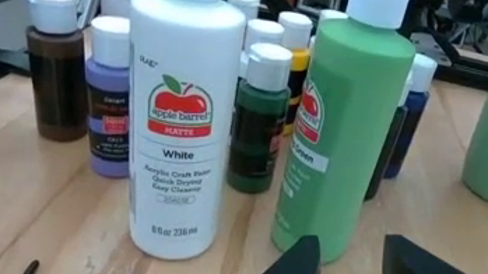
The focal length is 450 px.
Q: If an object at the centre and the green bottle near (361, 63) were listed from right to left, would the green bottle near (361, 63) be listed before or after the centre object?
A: Before.
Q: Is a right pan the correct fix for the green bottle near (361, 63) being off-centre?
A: Yes.
